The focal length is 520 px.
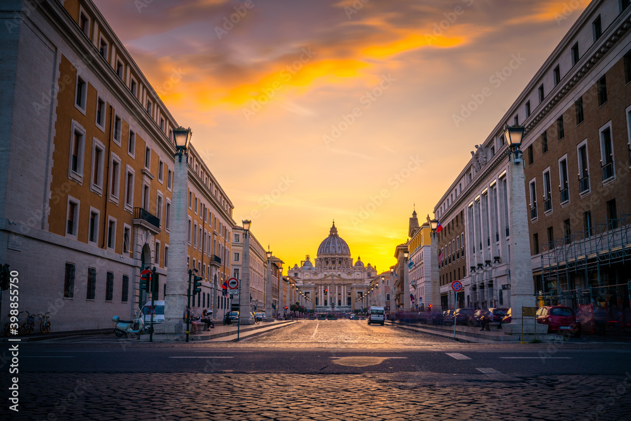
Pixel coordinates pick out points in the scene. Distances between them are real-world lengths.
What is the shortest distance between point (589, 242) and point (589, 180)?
3.59 m

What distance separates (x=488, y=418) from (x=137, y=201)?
35870 mm

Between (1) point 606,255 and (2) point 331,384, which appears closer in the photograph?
(2) point 331,384

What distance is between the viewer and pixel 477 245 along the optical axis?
56.6 metres

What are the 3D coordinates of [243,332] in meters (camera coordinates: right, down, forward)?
(-4.16, 7.05, 30.16)

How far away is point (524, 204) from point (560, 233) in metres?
14.7

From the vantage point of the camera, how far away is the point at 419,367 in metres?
10.7

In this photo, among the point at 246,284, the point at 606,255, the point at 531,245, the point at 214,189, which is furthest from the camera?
the point at 214,189

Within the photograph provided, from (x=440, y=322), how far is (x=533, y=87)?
1958 cm

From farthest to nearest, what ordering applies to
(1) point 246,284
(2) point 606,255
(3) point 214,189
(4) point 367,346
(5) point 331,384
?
(3) point 214,189 > (1) point 246,284 > (2) point 606,255 > (4) point 367,346 > (5) point 331,384

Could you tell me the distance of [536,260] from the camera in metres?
37.9

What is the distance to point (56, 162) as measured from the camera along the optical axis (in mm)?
25641

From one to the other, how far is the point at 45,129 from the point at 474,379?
902 inches

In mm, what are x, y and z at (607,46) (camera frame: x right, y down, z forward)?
(15283, -8573, 27344)

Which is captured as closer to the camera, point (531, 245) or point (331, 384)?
point (331, 384)

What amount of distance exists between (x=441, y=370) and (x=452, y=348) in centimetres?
614

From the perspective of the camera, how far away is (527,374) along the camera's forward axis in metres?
9.41

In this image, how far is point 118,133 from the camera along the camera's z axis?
34312 millimetres

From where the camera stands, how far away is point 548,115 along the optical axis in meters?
36.1

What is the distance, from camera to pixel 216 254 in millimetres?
69250

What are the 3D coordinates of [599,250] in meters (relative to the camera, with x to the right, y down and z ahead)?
(15.10, 2.11, 27.80)

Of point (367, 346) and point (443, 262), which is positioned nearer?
point (367, 346)

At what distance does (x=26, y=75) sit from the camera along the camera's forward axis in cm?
2300
